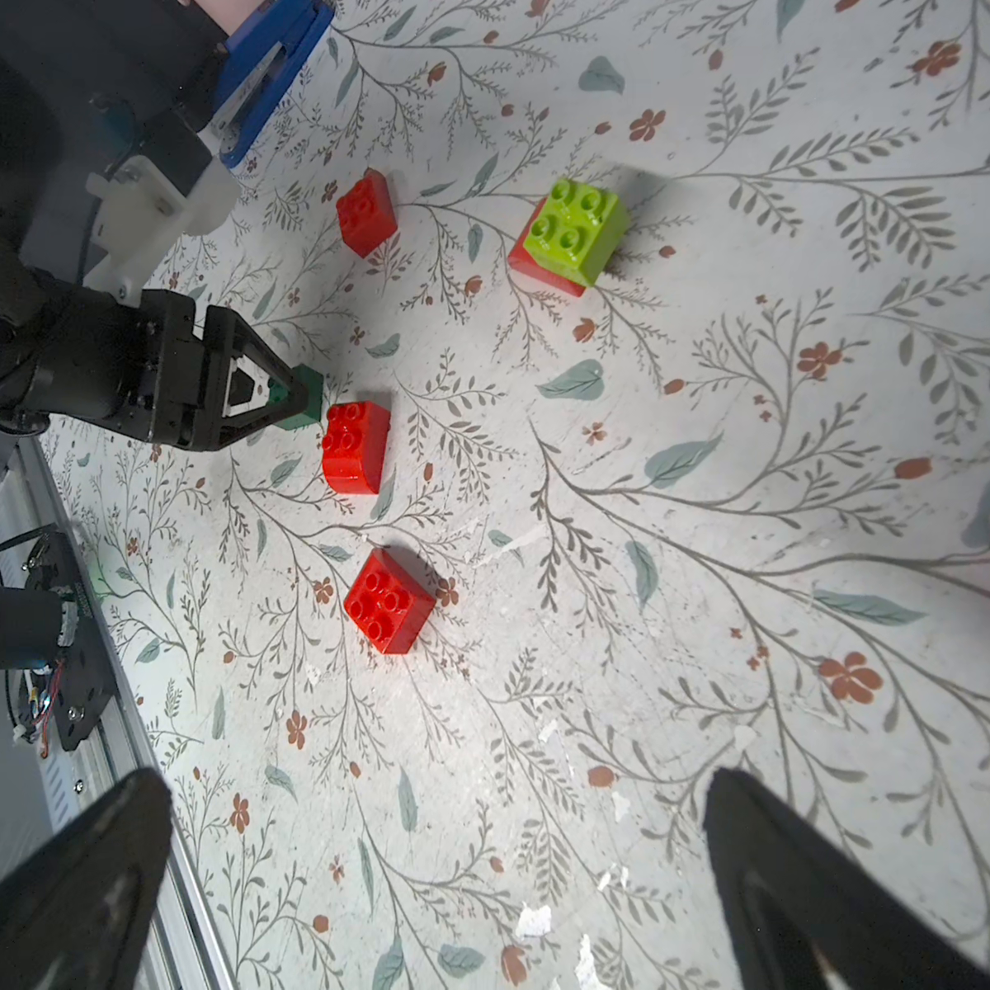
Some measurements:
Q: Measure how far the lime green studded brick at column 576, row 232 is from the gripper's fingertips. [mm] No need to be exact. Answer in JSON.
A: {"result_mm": 213}
